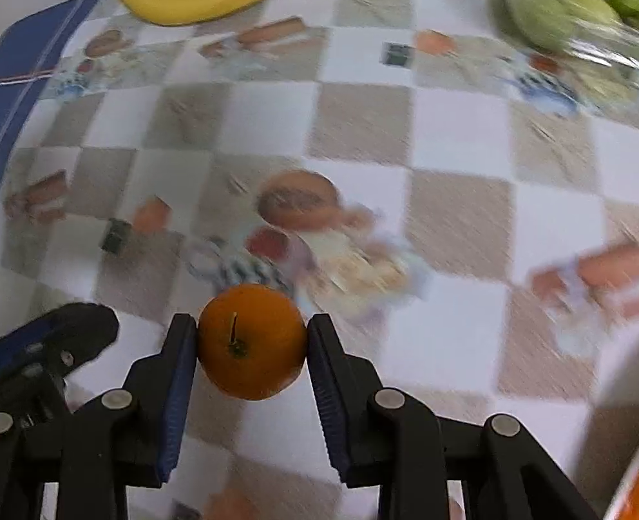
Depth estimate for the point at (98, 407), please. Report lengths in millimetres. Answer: 71
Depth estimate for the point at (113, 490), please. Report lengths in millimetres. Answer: 53
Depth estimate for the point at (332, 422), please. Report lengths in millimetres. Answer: 86
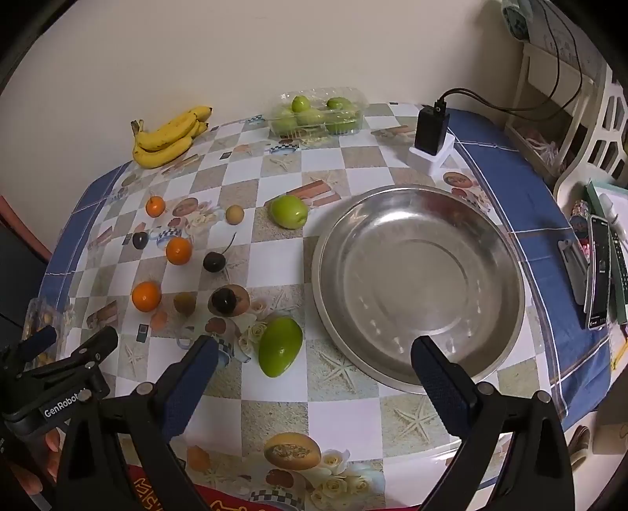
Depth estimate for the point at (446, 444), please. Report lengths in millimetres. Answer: 158
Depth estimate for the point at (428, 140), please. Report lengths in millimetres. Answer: 284
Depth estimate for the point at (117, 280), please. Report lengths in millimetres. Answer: 302
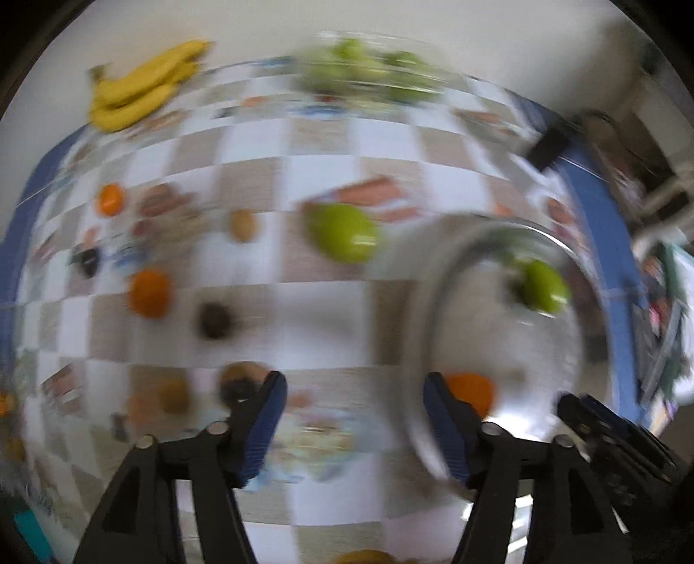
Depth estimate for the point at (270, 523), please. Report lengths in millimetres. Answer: 145
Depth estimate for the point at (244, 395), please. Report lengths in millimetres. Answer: 151
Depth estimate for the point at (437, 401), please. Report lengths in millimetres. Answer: 93
